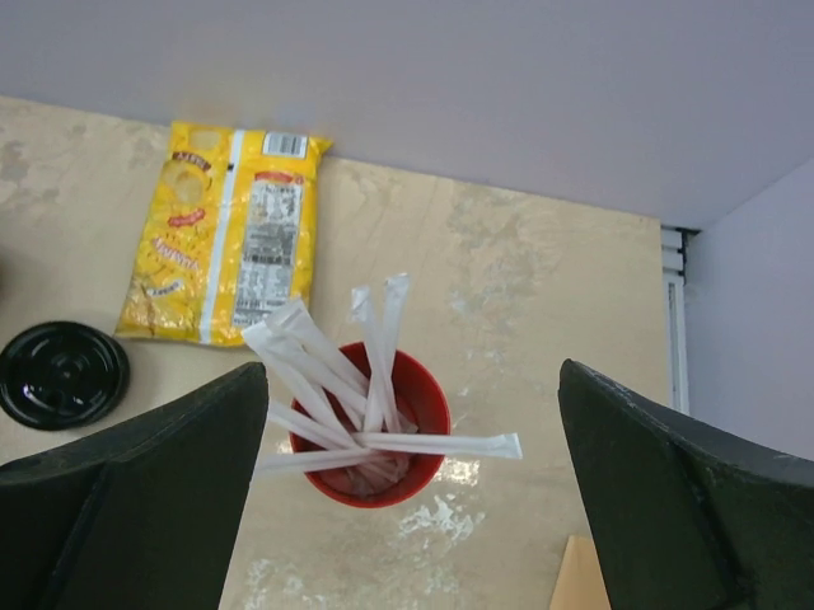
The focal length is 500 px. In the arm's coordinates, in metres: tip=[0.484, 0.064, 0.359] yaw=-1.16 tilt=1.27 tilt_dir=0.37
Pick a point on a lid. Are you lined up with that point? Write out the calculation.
Lid: at (64, 371)
Going straight down, the gripper lands at: (373, 459)
Error right in the picture ≈ -0.263 m
Error up in the picture ≈ 0.071 m
Picture right, in the arm's axes = (cos(yaw), sin(yaw)) = (cos(-1.16), sin(-1.16)) = (0.399, -0.917)
Picture up, in the arm's axes = (-sin(yaw), cos(yaw)) = (0.917, 0.399)
Move = error right × picture right + error up × picture up = -0.263 × (0.399, -0.917) + 0.071 × (0.917, 0.399) = (-0.040, 0.270) m
New position = tip + move = (0.484, 0.064) + (-0.040, 0.270) = (0.444, 0.334) m
Distance to move = √((-0.040)² + 0.270²) = 0.273 m
Lined up (within 0.02 m)? 0.273 ≥ 0.02, so no
